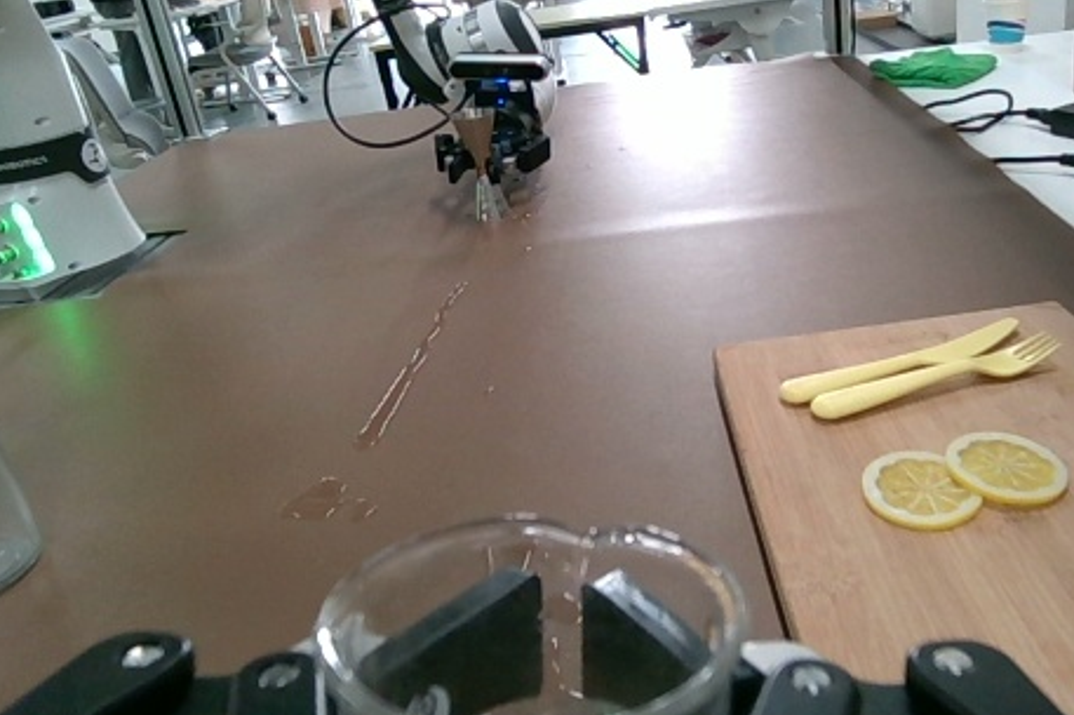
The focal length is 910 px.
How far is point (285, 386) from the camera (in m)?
0.686
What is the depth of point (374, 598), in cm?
12.6
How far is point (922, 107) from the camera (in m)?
1.201
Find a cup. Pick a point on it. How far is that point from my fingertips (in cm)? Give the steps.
Where the fingertips would meet: pixel (571, 596), depth ~ 16.4 cm
Cup: pixel (527, 671), depth ~ 13.1 cm
Forward = object depth - fingertip depth = 13.1 - 16.4 = -3.3 cm
Right of the fingertips ~ -0.4 cm
Down from the fingertips ~ -0.1 cm
Total distance = sqrt(forward**2 + right**2 + down**2) = sqrt((-3.3)**2 + (-0.4)**2 + (-0.1)**2) = 3.3 cm
